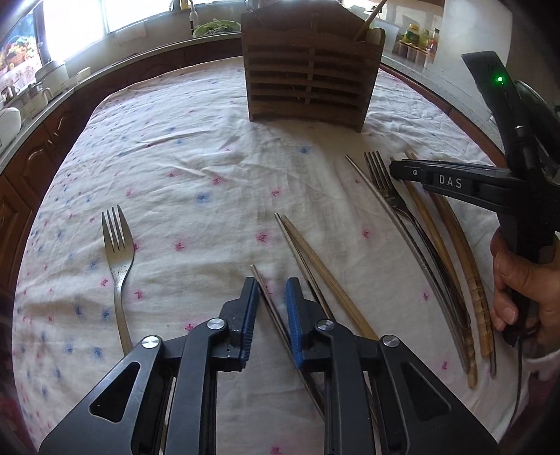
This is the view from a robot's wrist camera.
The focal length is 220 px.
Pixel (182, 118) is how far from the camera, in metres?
It's 0.249 m away.
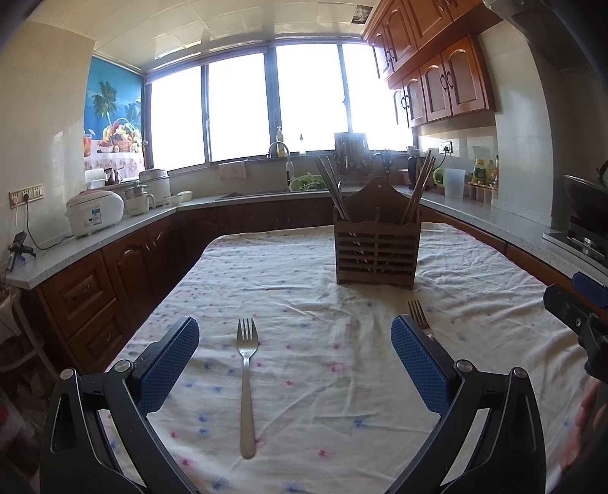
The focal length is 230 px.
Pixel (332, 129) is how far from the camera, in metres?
It's 1.875 m away.
